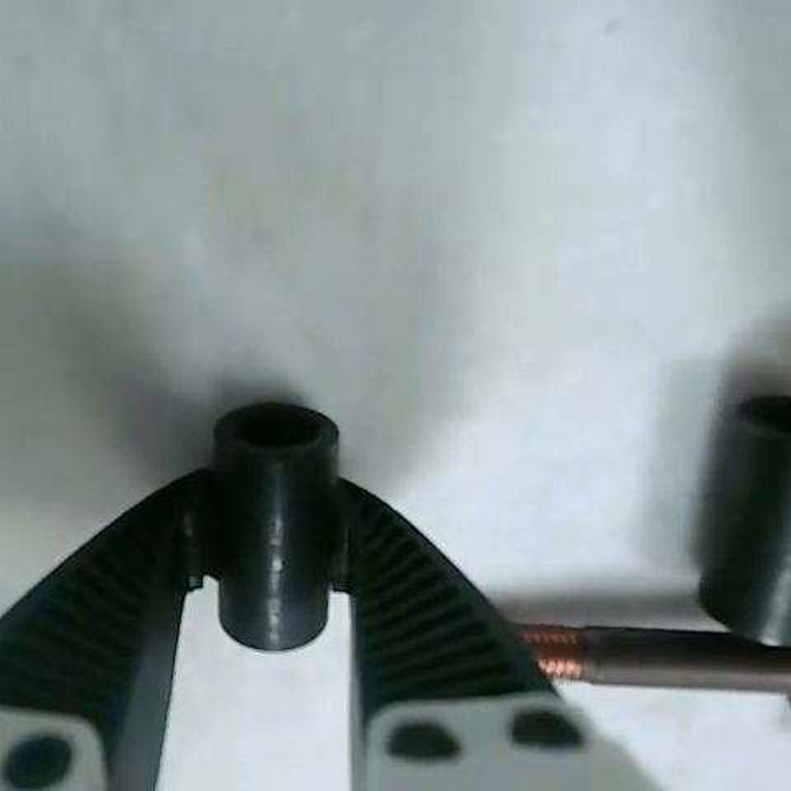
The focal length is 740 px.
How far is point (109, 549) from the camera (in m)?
0.11
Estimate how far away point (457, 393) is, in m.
0.14
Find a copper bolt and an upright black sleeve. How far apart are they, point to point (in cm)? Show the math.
Copper bolt: at (656, 655), depth ≈ 14.7 cm
Upright black sleeve: at (274, 519), depth ≈ 11.9 cm
Gap across the image ≈ 8.1 cm
Depth gap = 14.7 − 11.9 = 2.8 cm
Total distance = √(gap across the image² + depth gap²) = √(8.1² + 2.8²) = 8.6 cm
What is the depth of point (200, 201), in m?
0.12
